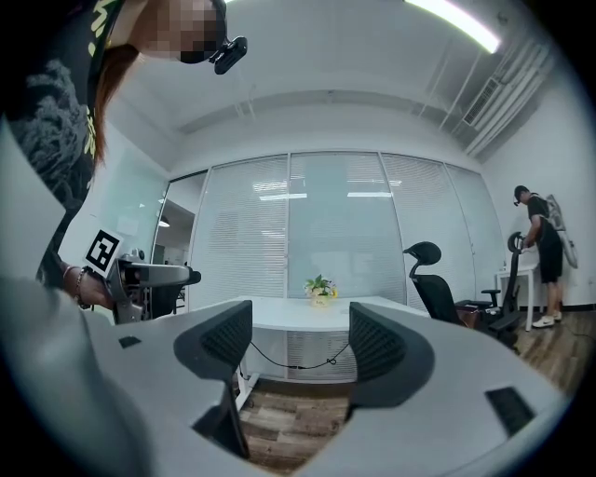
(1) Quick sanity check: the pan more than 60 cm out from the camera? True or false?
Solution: The camera can't see the pan from here.
